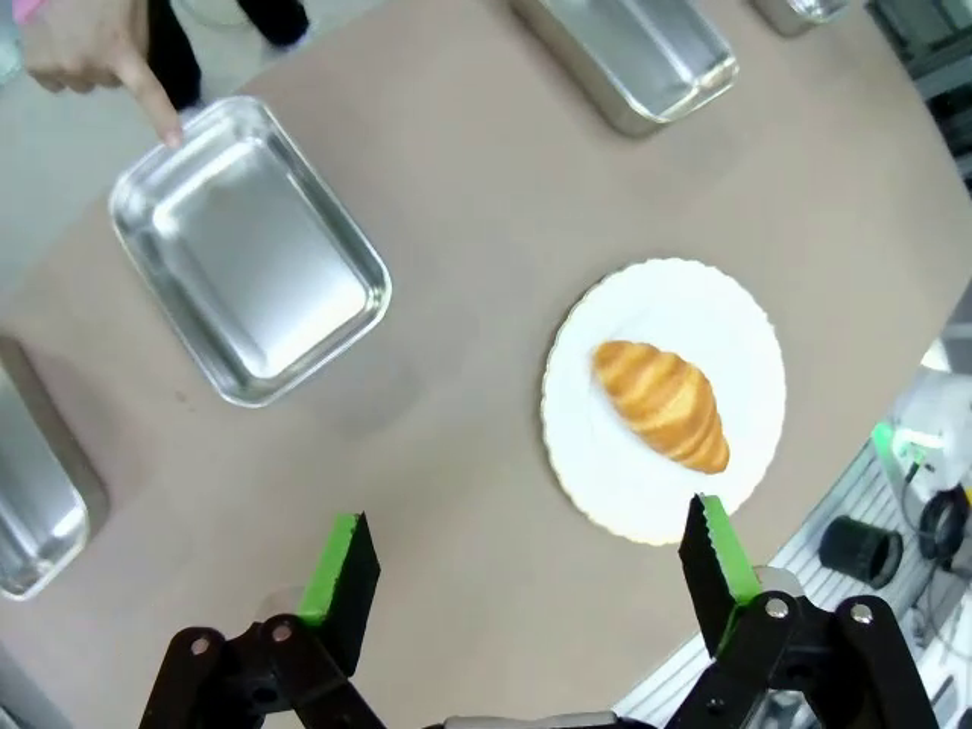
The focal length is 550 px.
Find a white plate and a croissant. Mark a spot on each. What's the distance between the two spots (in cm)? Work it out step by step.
White plate: pixel (676, 304), depth: about 41.6 cm
Croissant: pixel (659, 391), depth: about 38.0 cm
Gap in the image plane: about 7.2 cm
Depth gap = 41.6 - 38.0 = 3.6 cm
Distance = sqrt(gap in the image plane^2 + depth gap^2) = sqrt(7.2^2 + 3.6^2) = 8.0 cm
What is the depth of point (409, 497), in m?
0.39
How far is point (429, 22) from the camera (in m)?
0.38
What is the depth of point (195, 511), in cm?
35.6
